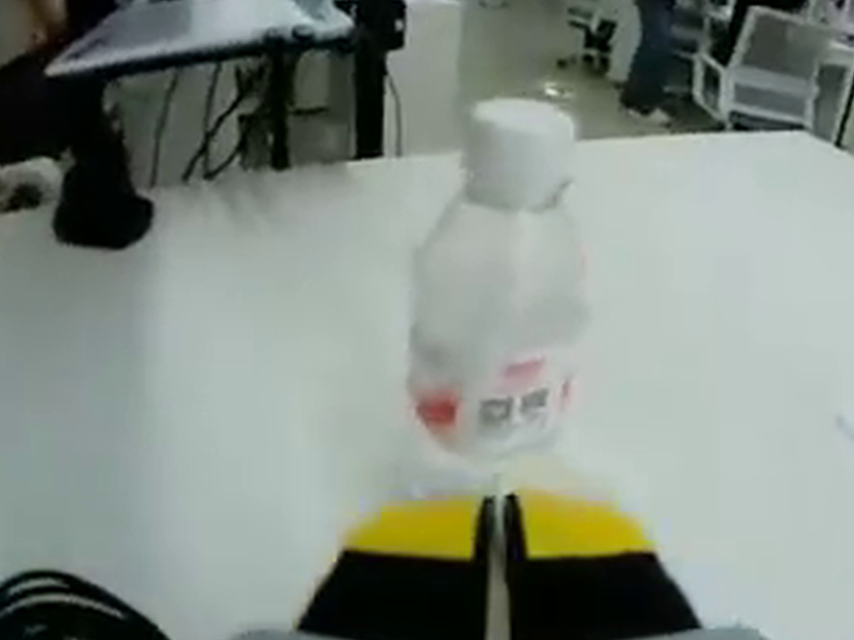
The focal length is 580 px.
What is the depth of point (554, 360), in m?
0.184
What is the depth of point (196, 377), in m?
0.289
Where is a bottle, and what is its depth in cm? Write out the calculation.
Position in the image: (499, 326)
Edges: (416, 278), (583, 285)
Apparent size = √((583 − 416)² + (285 − 278)²) = 167 px
True size ≈ 5.3 cm
Distance = focal length × true size ÷ apparent size = 580 × 5.3 ÷ 167 = 18.4 cm
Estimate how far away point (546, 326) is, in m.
0.176
